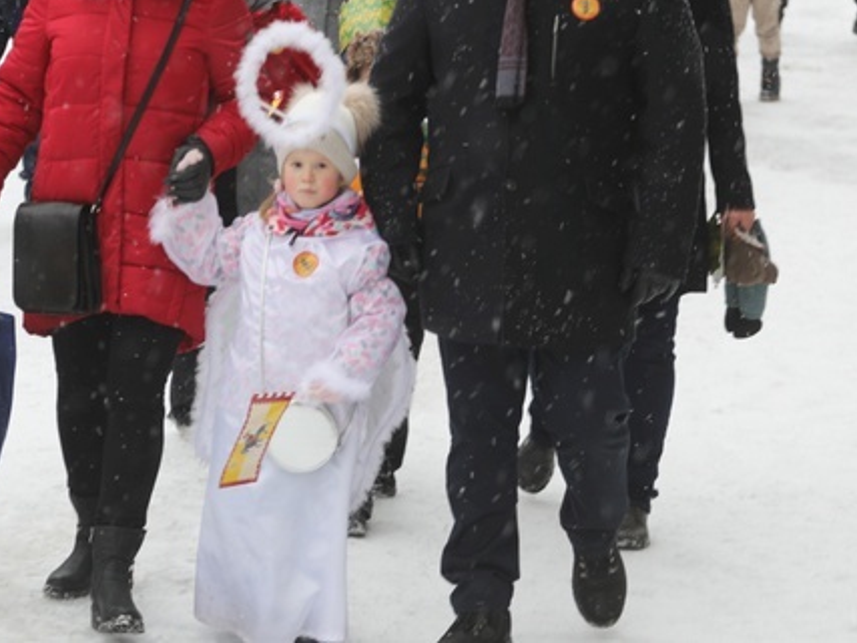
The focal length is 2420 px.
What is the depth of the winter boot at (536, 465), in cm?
659.4
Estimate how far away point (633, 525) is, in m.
6.168
